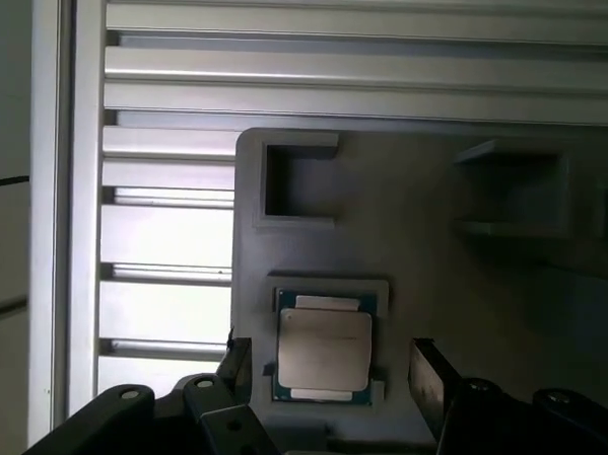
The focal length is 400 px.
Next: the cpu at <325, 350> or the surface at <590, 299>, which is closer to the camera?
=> The nearer one is the surface at <590, 299>.
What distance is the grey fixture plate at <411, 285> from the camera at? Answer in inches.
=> Roughly 7.8in from the viewpoint.
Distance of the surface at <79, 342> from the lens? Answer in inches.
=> Its depth is about 8.1in.
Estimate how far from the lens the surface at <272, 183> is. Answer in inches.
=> It's roughly 7.1in from the lens.
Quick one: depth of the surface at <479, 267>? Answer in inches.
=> Somewhere near 7.7in.
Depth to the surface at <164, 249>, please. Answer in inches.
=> Roughly 8.1in.
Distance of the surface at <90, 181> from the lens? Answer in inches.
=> Depth: 8.0in.
